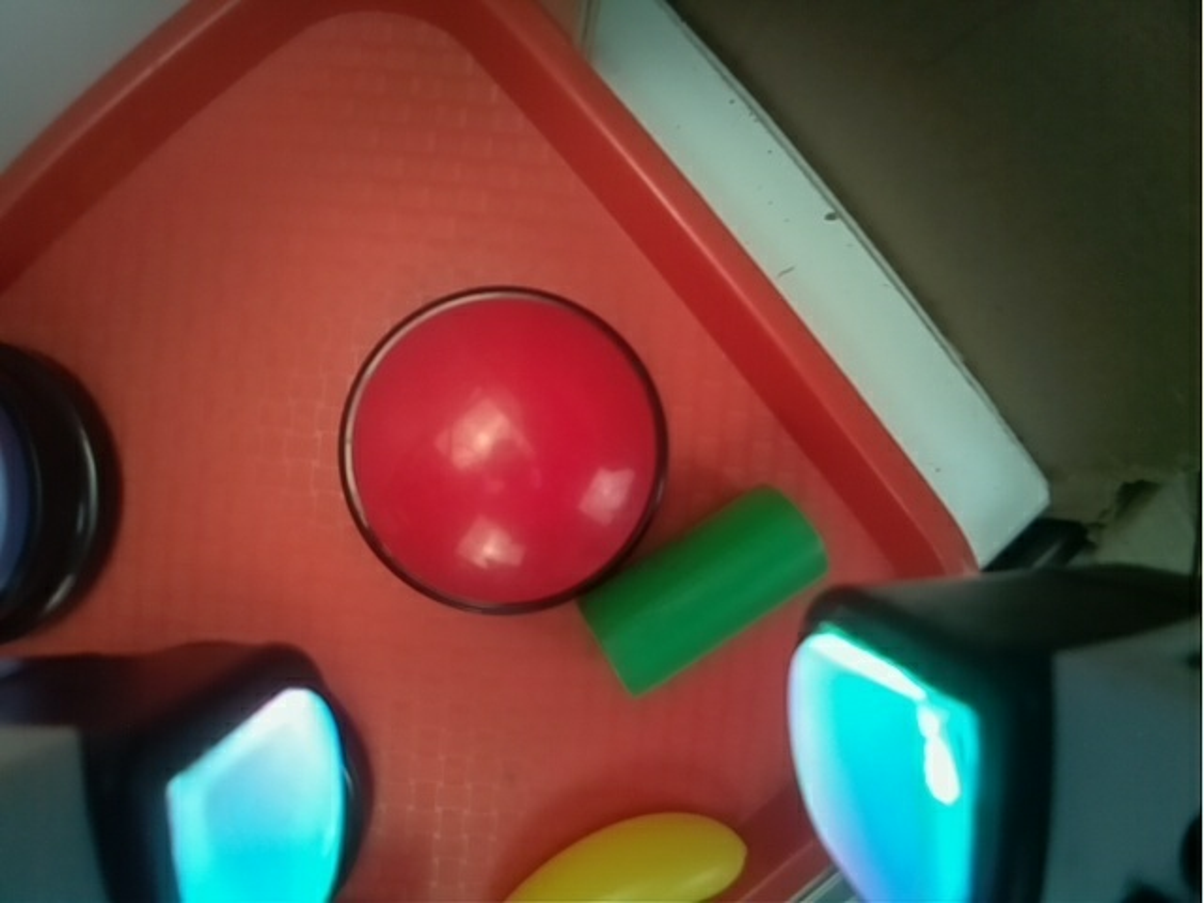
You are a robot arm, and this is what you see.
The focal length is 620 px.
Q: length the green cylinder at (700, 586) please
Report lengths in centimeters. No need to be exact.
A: Approximately 6cm
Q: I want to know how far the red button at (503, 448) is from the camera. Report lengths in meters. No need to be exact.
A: Approximately 0.14m
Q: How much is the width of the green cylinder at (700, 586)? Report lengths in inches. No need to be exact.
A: Approximately 1in
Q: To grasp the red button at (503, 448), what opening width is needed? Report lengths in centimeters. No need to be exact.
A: Approximately 8cm
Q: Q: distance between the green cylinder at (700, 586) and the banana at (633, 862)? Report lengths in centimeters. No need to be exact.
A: Approximately 8cm
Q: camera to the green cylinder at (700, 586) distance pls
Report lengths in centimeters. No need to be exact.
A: Approximately 16cm
